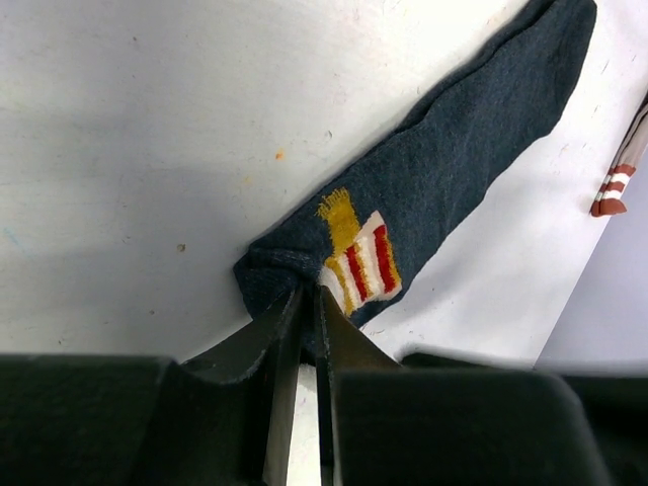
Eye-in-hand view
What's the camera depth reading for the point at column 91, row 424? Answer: 0.031m
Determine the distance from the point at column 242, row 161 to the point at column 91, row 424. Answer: 0.102m
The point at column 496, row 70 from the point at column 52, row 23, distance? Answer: 0.173m
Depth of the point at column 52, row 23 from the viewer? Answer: 0.082m
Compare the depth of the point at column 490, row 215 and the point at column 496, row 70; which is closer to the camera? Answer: The point at column 496, row 70
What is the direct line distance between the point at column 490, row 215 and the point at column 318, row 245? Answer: 0.163m
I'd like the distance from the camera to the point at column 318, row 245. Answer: 0.151m
